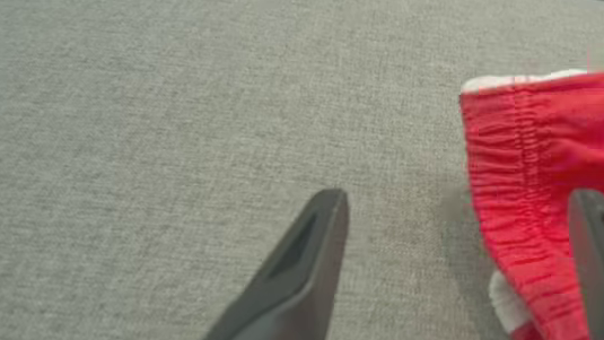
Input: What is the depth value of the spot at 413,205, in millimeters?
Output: ~170mm.
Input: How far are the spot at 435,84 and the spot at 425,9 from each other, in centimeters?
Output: ~7.0cm.
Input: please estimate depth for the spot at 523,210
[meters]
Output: ~0.137m.
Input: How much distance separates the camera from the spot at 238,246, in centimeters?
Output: ~16.4cm.
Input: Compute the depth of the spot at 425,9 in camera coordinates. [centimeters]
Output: ~27.0cm.
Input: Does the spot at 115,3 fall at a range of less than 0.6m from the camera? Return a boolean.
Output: True
